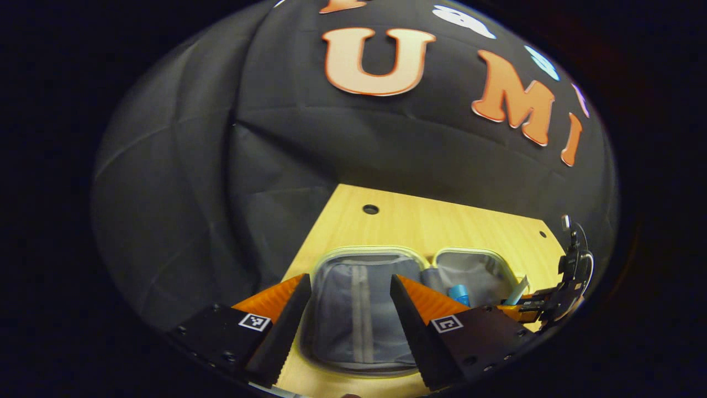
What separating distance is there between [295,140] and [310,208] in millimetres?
369

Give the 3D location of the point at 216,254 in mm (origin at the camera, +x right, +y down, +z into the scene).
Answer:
(-654, 280, 632)

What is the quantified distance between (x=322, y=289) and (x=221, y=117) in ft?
2.60

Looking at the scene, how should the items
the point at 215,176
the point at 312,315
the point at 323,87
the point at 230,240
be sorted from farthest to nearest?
the point at 230,240
the point at 215,176
the point at 323,87
the point at 312,315

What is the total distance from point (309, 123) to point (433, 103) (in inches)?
17.11

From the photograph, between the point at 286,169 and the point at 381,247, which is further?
the point at 286,169

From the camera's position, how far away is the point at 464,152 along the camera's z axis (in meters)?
0.53

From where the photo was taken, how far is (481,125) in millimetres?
433

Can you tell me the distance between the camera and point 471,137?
478 millimetres

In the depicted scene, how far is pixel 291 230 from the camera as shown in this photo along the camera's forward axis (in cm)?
88.7

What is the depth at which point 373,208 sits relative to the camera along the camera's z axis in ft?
2.04

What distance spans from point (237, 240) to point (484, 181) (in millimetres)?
1231

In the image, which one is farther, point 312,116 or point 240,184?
point 240,184

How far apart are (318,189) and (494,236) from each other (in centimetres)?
77.5

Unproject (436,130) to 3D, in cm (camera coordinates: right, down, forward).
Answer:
(28.1, -27.4, 50.0)

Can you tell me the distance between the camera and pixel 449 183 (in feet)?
2.06

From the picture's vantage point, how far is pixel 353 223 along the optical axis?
55.0cm

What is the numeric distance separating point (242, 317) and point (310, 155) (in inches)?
26.46

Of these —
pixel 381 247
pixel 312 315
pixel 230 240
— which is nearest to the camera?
pixel 312 315

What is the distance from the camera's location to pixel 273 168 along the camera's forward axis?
2.324ft

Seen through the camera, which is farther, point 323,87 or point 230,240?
point 230,240

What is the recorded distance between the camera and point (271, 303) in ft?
0.28

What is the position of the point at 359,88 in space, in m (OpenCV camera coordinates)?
(0.022, -0.411, 0.451)
